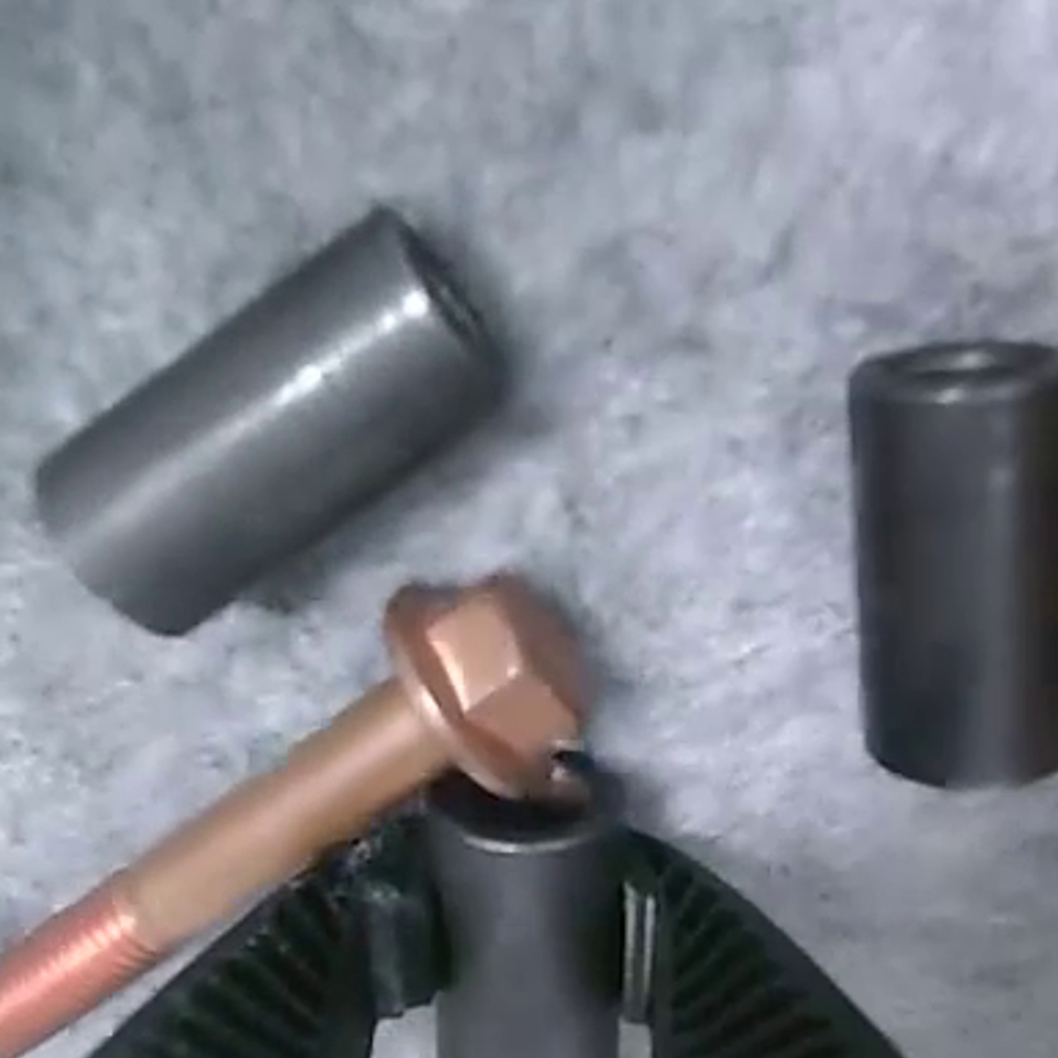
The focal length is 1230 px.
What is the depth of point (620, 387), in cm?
10.4
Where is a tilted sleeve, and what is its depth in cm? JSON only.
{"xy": [264, 426], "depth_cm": 8.9}
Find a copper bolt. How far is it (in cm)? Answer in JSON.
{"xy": [264, 820], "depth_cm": 10.9}
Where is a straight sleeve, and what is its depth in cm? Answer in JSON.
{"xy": [968, 566], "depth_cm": 9.5}
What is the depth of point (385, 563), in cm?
11.0
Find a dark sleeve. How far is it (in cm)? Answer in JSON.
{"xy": [527, 1007], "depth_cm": 10.6}
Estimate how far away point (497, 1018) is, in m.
0.107
